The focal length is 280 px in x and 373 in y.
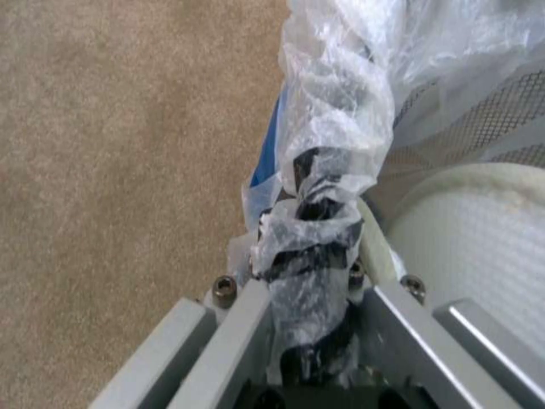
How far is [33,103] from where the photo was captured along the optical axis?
0.341m

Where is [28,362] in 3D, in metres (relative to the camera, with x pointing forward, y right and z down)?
(0.261, -0.231, 0.112)

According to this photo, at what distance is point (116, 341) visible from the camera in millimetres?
287

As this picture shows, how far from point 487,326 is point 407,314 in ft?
0.068

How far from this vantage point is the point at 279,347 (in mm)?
94

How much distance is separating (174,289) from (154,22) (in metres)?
0.320

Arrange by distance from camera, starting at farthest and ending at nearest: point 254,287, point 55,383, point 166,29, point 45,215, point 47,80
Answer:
1. point 166,29
2. point 47,80
3. point 45,215
4. point 55,383
5. point 254,287

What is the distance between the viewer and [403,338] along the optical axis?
7.7 centimetres

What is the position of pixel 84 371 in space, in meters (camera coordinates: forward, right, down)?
(0.271, -0.185, 0.123)

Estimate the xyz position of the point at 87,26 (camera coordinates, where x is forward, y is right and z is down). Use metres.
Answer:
(0.397, -0.267, -0.194)

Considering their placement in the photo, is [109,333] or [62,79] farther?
[62,79]

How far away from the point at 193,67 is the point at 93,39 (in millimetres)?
140

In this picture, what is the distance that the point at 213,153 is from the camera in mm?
388

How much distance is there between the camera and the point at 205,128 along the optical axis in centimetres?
39.7

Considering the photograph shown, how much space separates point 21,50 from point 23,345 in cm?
28.5

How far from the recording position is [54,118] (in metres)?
0.342

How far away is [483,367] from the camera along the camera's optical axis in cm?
7.1

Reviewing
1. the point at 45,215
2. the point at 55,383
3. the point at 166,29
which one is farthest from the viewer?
the point at 166,29

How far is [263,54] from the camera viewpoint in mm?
476

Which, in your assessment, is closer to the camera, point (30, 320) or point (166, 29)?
point (30, 320)

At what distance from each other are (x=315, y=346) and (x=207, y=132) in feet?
1.120

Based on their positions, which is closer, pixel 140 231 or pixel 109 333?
pixel 109 333

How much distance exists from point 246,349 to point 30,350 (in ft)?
1.004
